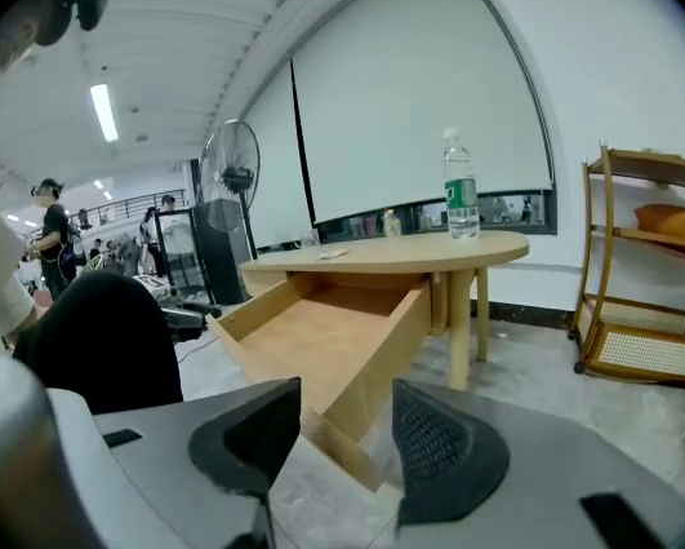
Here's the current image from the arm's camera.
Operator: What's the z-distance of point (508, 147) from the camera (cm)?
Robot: 69.5 centimetres
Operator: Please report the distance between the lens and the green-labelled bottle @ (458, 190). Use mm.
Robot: 329 millimetres
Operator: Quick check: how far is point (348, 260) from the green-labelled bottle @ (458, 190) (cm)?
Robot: 25.4 centimetres
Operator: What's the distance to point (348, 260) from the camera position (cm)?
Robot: 32.3 centimetres
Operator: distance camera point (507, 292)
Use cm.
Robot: 73.2 centimetres
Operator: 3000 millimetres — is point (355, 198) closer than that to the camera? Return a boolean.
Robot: True
